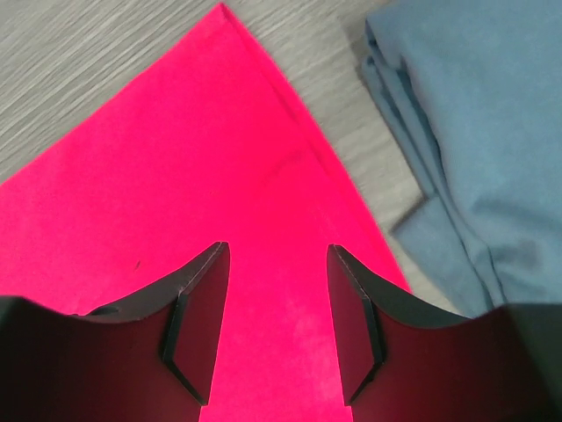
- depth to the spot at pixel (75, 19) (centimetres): 21.0
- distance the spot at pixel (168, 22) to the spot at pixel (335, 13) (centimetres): 9.8
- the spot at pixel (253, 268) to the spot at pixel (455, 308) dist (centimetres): 12.7
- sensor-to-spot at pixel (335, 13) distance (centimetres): 18.7
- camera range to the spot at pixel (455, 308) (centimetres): 20.8
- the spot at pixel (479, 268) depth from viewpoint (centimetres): 19.2
